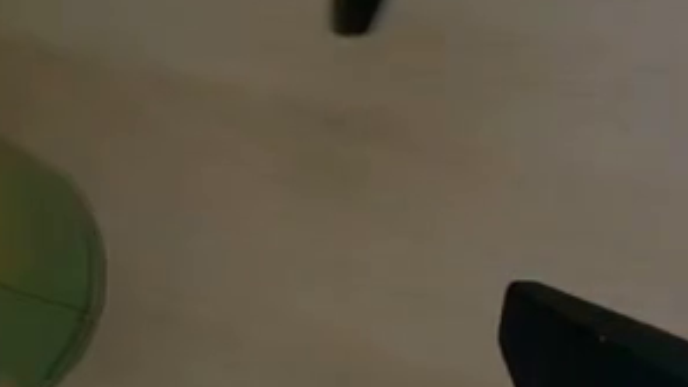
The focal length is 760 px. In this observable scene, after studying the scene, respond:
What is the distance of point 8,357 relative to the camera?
0.14m

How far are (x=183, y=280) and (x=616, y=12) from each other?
120 millimetres

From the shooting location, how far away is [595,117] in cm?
18.7

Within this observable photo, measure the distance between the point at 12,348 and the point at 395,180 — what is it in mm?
93

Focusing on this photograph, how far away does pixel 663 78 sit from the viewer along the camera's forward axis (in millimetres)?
189

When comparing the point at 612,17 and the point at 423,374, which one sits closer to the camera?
the point at 423,374

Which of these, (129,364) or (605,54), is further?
(605,54)

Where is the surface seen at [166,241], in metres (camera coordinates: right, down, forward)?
(-0.042, 0.011, 0.176)

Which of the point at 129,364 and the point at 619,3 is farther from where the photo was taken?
the point at 619,3

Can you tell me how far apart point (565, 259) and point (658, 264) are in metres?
0.02

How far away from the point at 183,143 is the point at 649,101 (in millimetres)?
108

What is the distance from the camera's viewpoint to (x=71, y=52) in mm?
188

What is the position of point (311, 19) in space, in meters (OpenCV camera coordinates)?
(-0.009, -0.044, 0.191)

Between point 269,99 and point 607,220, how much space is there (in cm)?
8.1

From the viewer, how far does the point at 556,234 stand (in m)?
0.18

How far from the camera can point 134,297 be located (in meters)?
0.17

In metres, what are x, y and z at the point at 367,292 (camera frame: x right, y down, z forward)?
(0.004, 0.022, 0.175)

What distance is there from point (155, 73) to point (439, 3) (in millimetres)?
72

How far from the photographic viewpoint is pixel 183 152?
7.17 inches

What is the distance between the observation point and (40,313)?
142mm

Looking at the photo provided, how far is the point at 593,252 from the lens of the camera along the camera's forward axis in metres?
0.18
